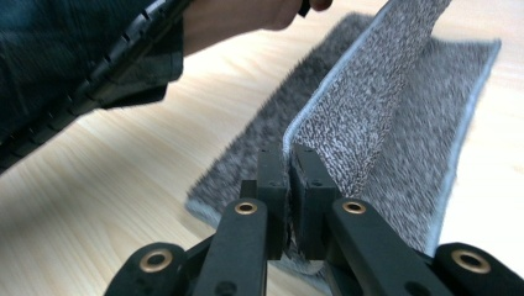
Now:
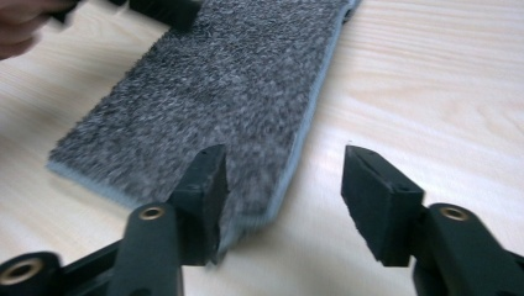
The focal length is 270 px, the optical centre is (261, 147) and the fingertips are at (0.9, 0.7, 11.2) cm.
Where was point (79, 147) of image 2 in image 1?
[221, 188]
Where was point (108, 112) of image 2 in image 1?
[245, 152]
